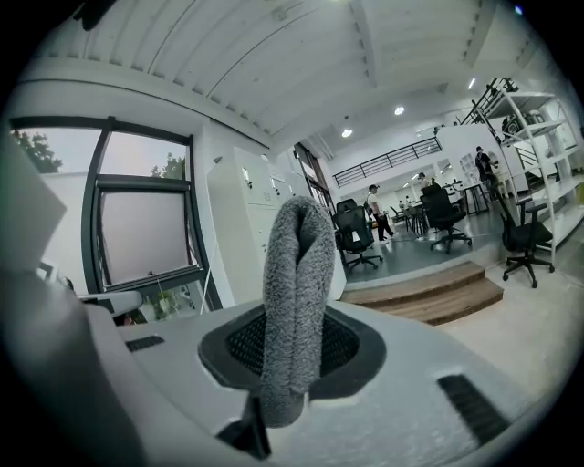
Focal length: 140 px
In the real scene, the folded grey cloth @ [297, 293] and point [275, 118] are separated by 2.43 metres, point to point.
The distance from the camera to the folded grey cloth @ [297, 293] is 0.07 metres.
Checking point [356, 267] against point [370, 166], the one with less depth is point [356, 267].
